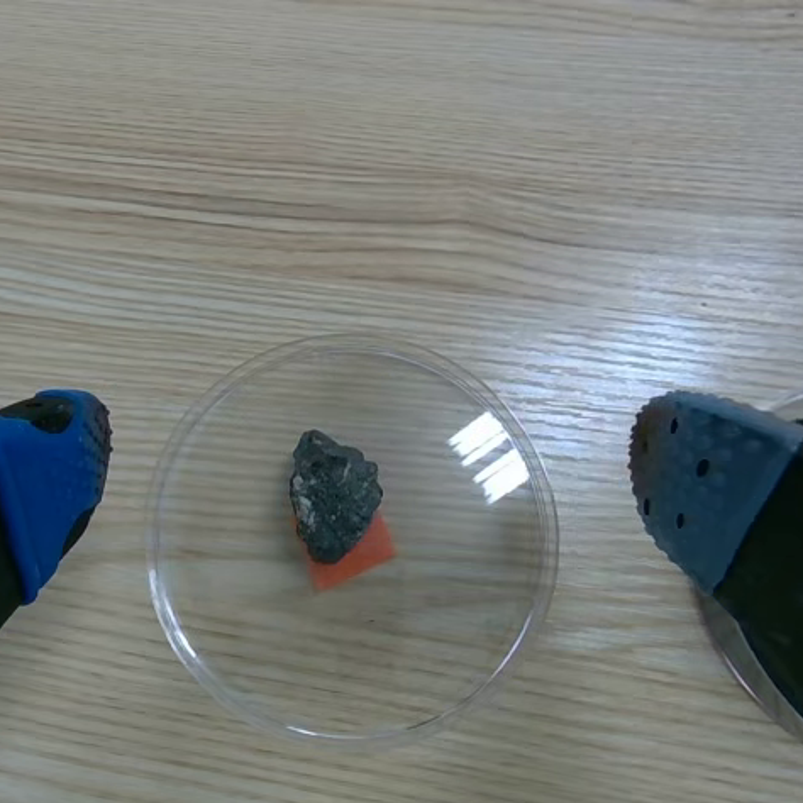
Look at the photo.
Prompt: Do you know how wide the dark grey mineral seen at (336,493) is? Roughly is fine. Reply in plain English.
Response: Just about 2 cm.

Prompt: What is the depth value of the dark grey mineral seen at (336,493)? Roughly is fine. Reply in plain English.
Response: Its depth is about 15 cm.

